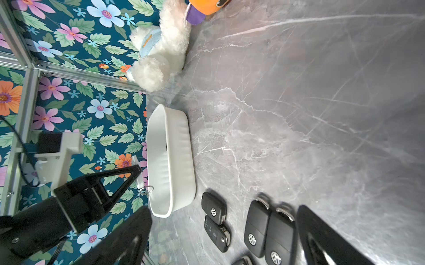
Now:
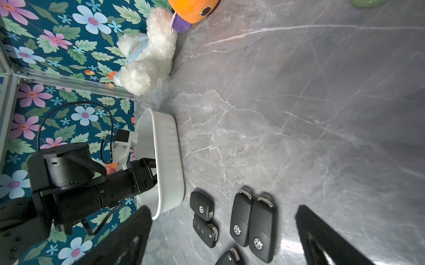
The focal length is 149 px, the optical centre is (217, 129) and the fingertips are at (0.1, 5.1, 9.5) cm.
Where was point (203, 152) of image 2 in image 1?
[216, 152]
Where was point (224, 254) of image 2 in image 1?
[237, 261]
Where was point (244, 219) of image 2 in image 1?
[261, 230]
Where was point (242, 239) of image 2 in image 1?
[257, 250]
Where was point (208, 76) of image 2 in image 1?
[223, 73]
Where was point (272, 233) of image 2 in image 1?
[293, 249]
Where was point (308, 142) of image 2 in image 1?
[340, 153]
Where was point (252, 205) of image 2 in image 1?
[269, 216]
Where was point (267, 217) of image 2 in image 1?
[287, 231]
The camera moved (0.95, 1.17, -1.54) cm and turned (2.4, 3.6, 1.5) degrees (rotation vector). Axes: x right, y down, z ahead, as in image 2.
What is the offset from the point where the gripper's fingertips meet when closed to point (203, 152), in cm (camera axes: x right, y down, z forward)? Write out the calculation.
In image 1: (216, 152)
Lens distortion: small
Corrected for the turn = (216, 152) rotated by (-2.4, -3.6, -1.5) degrees = (207, 159)
Shift in y = 159 - 152 = 7 px, too small to triangulate
Estimated depth: about 30.4 cm
Right of the camera: about -2.8 cm
Down from the camera: about 4.3 cm
Offset = (right, down, depth) - fingertips = (-2.8, 4.3, 30.4) - (0.1, 5.1, 9.5) = (-2.9, -0.8, 20.9) cm
If I closed now, would that point be between the fingertips? no
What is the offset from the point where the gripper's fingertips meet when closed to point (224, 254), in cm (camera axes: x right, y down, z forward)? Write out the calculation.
In image 1: (237, 261)
Lens distortion: small
Corrected for the turn = (237, 261) rotated by (-2.4, -3.6, -1.5) degrees = (232, 271)
Shift in y = 271 - 254 = 17 px
Pixels from centre = 271 - 129 = 142 px
Depth = (focal length * move down - pixels from centre * move ahead) / shift = (149 * 1.17 - 142 * (-1.54)) / 17 = (174.33 - (-218.68)) / 17 = 393.01 / 17 = 23.1 cm
Right of the camera: about 1.1 cm
Down from the camera: about 18.2 cm
Offset = (right, down, depth) - fingertips = (1.1, 18.2, 23.1) - (0.1, 5.1, 9.5) = (1.0, 13.1, 13.6) cm
If I closed now, would that point be between the fingertips? no
